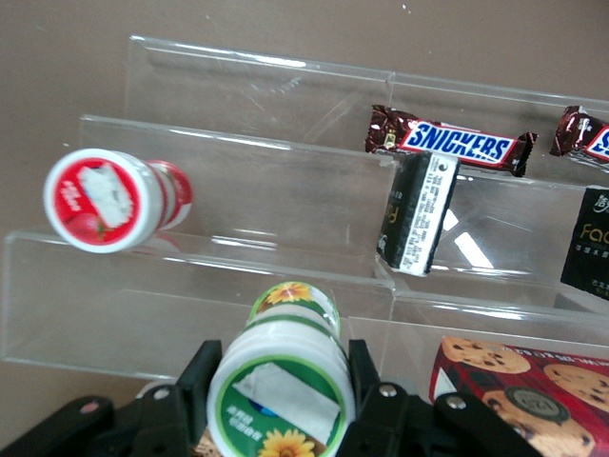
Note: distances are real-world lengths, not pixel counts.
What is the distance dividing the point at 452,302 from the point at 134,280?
0.230 m

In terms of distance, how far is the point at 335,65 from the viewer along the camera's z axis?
34.7cm

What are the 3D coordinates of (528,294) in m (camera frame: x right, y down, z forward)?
(0.198, 0.059, 0.327)

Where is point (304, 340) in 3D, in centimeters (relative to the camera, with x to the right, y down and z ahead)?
(-0.1, 4.1, 13.4)

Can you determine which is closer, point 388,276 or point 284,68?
point 388,276

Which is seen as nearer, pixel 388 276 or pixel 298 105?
pixel 388 276

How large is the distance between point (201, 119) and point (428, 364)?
28.7 cm

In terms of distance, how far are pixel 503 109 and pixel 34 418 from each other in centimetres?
57.3

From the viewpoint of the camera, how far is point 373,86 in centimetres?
34.9

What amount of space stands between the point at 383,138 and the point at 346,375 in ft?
0.764

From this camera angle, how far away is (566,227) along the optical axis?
355mm

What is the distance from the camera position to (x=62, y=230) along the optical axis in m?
0.189

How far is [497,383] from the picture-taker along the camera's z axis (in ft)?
0.567

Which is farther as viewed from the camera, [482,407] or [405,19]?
[405,19]

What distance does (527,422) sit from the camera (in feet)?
0.478

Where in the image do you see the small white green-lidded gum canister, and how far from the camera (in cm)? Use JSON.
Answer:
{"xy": [281, 382], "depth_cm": 12.7}

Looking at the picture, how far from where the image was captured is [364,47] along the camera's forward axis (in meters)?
0.345

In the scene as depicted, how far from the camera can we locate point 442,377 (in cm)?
20.3
